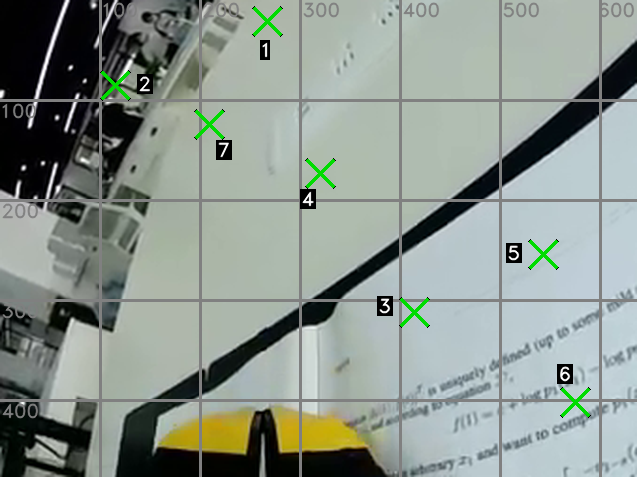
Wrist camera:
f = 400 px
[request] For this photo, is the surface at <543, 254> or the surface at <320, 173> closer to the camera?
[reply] surface at <543, 254>
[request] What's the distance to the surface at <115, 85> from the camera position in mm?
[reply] 4648
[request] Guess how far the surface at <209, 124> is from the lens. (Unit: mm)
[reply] 515
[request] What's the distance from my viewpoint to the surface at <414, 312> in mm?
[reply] 101
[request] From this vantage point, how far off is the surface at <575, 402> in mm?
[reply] 59
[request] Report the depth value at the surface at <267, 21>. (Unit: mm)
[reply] 494
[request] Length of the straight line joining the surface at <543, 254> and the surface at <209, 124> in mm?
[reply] 506
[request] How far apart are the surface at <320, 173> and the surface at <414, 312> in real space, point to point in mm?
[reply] 116
